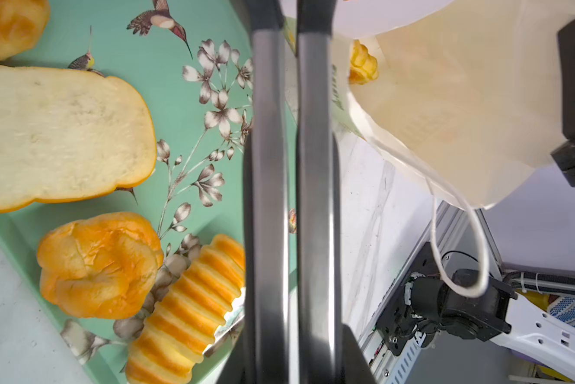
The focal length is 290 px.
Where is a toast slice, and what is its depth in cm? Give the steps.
Pixel: (52, 132)
Endpoints: (34, 67), (58, 201)
Size in the image = sqrt((58 - 34)^2 + (201 - 67)^2) = 136 px
Physical size: about 10.9 cm
Depth = focal length * physical size / size in the image = 290 * 10.9 / 136 = 23.2 cm
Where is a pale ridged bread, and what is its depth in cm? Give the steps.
Pixel: (185, 320)
Endpoints: (162, 299), (214, 332)
Size in the image = sqrt((214 - 162)^2 + (332 - 299)^2) = 62 px
Physical size: about 5.8 cm
Depth = focal length * physical size / size in the image = 290 * 5.8 / 62 = 27.1 cm
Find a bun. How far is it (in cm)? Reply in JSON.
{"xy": [101, 255], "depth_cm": 24.2}
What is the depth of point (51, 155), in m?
0.24
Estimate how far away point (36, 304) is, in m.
0.25
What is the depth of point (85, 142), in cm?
26.0
